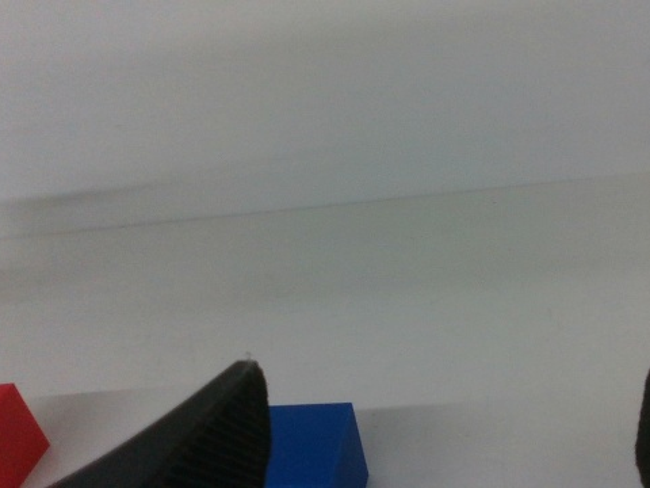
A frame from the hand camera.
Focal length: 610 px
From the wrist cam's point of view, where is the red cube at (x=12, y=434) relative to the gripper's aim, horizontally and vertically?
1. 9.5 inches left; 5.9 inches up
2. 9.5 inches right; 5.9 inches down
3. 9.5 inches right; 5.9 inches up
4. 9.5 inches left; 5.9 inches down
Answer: 4
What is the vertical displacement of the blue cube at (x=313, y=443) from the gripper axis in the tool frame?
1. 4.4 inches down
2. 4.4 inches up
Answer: 1
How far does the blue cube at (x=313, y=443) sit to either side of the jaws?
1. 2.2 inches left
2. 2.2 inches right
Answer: 1
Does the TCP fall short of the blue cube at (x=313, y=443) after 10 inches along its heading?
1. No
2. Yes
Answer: 1
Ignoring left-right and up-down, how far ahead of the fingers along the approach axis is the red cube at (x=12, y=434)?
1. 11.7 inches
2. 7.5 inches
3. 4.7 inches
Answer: 2
